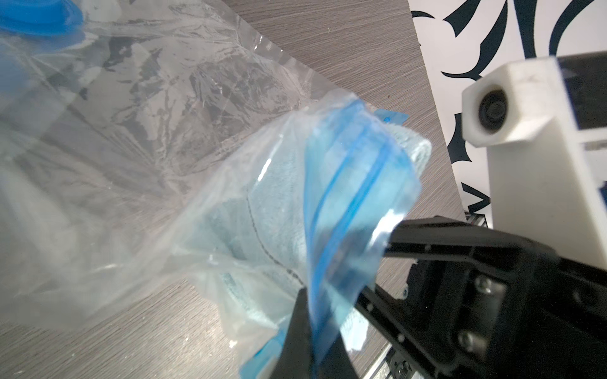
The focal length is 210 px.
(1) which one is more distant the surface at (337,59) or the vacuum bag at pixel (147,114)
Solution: In this photo, of the surface at (337,59) and the vacuum bag at pixel (147,114), the more distant one is the surface at (337,59).
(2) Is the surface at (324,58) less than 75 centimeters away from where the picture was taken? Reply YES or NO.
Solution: YES
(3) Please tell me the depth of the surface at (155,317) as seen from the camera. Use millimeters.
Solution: Looking through the camera, the surface at (155,317) is about 210 millimeters away.
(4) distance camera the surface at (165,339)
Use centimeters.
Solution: The estimated depth of the surface at (165,339) from the camera is 21.3 centimeters.
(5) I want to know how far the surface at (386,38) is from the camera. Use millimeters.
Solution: The surface at (386,38) sits 385 millimeters from the camera.
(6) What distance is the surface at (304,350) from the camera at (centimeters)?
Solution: The surface at (304,350) sits 6.3 centimeters from the camera.
